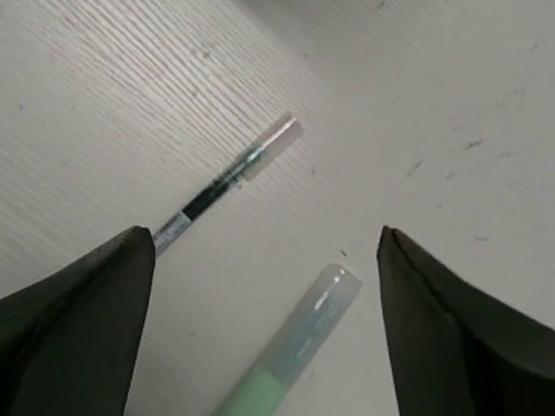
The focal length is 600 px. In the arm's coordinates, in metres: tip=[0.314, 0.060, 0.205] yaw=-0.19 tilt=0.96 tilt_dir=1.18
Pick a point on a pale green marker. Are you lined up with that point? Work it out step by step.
Pale green marker: at (254, 399)
Where the gripper would land if it went straight down: (185, 220)
Gap right in the picture: about 0.038 m
Gap up in the picture: about -0.100 m
Picture right, in the arm's axes = (cos(yaw), sin(yaw)) = (cos(-0.19), sin(-0.19)) = (0.982, -0.189)
Picture up, in the arm's axes = (-sin(yaw), cos(yaw)) = (0.189, 0.982)
Move = gap right * picture right + gap up * picture up = 0.038 * (0.982, -0.189) + (-0.100) * (0.189, 0.982) = (0.018, -0.105) m
Goal = tip + move = (0.314, 0.060) + (0.018, -0.105) = (0.332, -0.045) m
Length of the move = sqrt(0.018^2 + (-0.105)^2) = 0.107 m
Lined up (within 0.02 m)? 0.107 >= 0.02, so no
